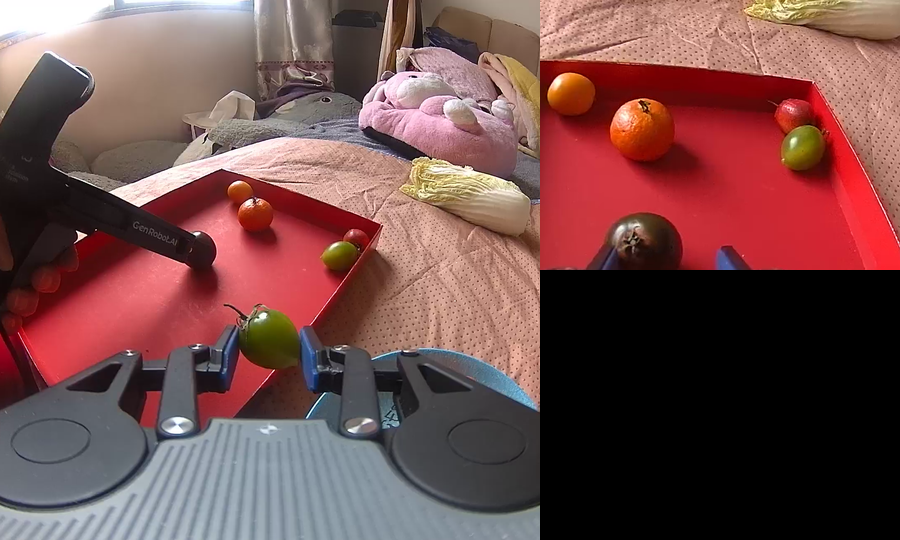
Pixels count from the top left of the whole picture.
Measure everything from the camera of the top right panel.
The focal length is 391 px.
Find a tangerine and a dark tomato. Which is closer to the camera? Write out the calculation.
Tangerine: pixel (643, 130), depth ≈ 23.3 cm
Dark tomato: pixel (648, 251), depth ≈ 15.0 cm
Depths: 15.0 < 23.3
Closer: dark tomato
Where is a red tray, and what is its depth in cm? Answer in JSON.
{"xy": [860, 173], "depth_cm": 22.9}
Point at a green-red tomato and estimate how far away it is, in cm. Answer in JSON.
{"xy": [803, 148], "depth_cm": 25.2}
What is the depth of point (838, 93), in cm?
33.6
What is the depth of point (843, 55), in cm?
36.6
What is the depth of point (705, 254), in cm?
21.0
